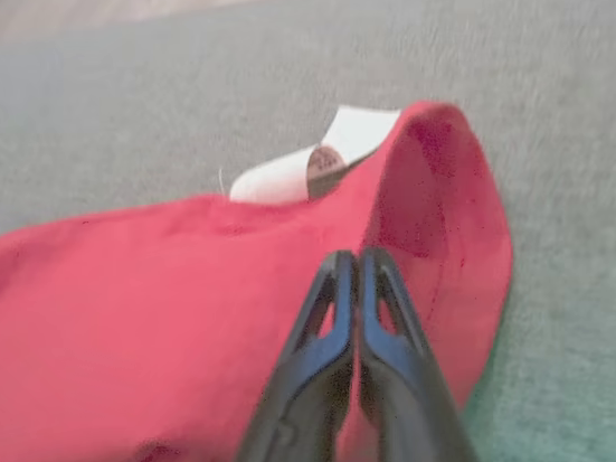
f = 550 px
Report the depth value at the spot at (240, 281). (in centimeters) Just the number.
14.1
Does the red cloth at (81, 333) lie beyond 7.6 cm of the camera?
Yes
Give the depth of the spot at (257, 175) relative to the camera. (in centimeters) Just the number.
16.8
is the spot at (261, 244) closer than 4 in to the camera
No
